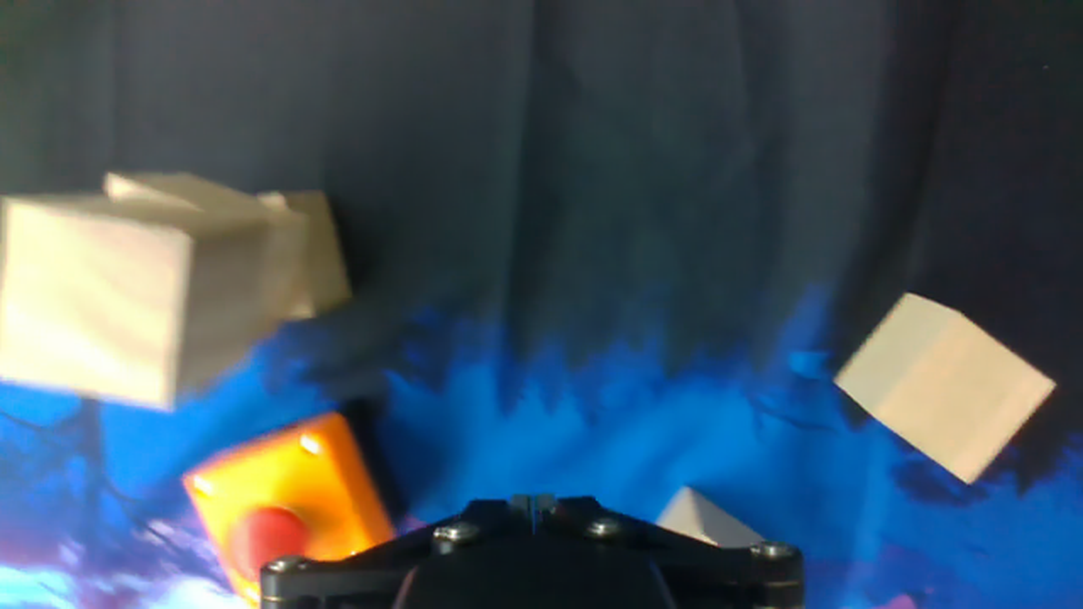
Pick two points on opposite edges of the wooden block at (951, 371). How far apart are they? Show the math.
Physical size ≈ 6.0 cm
Edge pixels: (904, 437), (982, 331)
Size in pixels = √((982 - 904)² + (437 - 331)²) = 132 px
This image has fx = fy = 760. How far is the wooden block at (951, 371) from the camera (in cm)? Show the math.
Distance from the camera = focal length × physical size / size in pixels = 760 × 6.0 / 132 = 34.5 cm
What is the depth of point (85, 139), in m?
0.411
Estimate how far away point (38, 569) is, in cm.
45.2
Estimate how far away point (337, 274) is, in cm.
40.4
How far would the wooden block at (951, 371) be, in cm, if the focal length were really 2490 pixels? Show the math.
Distance from the camera = focal length × physical size / size in pixels = 2490 × 6.0 / 132 = 113.2 cm
